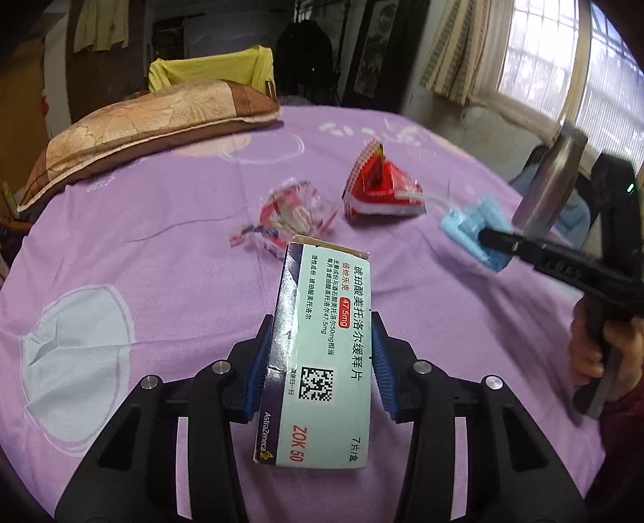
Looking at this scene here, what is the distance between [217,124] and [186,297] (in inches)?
14.68

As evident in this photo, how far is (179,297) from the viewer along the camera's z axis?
6.61 inches

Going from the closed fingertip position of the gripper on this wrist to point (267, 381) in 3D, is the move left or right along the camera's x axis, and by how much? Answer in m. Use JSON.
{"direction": "left", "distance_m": 0.021}

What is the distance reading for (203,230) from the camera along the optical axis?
0.223 m

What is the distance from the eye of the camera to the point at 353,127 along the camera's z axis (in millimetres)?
522

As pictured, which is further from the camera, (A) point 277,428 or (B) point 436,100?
(B) point 436,100

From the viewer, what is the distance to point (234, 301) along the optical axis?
0.174 m

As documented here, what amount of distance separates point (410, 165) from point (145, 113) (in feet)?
1.647

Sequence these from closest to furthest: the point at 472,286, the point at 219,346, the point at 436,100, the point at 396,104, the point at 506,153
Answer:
1. the point at 219,346
2. the point at 472,286
3. the point at 506,153
4. the point at 436,100
5. the point at 396,104

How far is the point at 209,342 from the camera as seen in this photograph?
0.147 m

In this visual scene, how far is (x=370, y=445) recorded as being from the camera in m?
0.113

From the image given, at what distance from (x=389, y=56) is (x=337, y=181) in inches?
64.32

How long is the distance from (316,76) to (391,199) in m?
2.298

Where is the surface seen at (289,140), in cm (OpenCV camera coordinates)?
(-6.1, -21.4, 41.7)

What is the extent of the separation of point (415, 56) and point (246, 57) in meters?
1.179

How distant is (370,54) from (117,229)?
2017mm

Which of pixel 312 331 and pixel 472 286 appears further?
pixel 472 286

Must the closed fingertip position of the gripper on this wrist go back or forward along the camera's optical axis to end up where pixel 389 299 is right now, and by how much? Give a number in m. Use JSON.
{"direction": "forward", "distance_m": 0.062}

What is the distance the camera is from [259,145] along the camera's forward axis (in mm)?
390

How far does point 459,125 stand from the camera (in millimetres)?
1176

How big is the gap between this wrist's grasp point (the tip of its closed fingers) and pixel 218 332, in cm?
7.7

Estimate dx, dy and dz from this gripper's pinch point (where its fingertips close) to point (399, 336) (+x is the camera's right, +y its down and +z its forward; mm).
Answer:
(57, 23, 39)

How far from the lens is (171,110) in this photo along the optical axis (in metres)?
0.340

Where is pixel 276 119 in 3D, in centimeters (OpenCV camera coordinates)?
(-10.3, -30.8, 48.8)

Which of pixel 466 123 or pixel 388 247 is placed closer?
pixel 388 247

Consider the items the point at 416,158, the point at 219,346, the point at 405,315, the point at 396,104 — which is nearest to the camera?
the point at 219,346

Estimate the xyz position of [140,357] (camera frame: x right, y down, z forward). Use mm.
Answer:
(-126, 69, 127)
